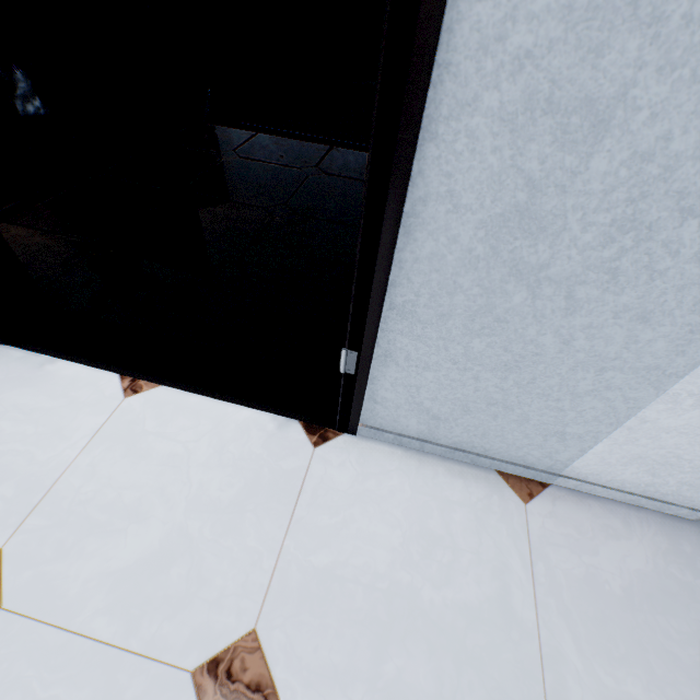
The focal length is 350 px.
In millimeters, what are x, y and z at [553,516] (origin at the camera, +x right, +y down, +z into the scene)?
(686, 561, 1177)

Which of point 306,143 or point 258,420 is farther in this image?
point 306,143

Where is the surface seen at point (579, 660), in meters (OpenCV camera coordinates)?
(0.61, 0.82, 0.93)

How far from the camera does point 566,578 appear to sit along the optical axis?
3.47 ft

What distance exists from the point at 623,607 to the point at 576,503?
11.5 inches

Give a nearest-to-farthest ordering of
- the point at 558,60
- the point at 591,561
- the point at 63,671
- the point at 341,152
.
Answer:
the point at 558,60 → the point at 63,671 → the point at 591,561 → the point at 341,152

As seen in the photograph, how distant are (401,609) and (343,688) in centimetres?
22

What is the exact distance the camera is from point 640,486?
3.80 ft

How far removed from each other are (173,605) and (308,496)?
1.47ft

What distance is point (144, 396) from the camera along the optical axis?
1.35 meters

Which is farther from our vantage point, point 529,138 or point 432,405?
point 432,405

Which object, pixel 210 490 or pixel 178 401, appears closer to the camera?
pixel 210 490

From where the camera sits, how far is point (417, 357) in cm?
97

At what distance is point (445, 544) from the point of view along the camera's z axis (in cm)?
109

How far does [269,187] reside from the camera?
2.64 m

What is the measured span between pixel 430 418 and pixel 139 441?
1.01 meters

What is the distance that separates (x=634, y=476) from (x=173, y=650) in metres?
1.42

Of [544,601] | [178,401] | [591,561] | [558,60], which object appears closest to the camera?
[558,60]

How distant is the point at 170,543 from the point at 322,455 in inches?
20.4

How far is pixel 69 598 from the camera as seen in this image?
3.02 feet

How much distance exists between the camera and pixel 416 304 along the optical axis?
843 mm

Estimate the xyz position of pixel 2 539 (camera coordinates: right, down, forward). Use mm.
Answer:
(-987, 540, 995)

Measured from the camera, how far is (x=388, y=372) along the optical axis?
1043 millimetres
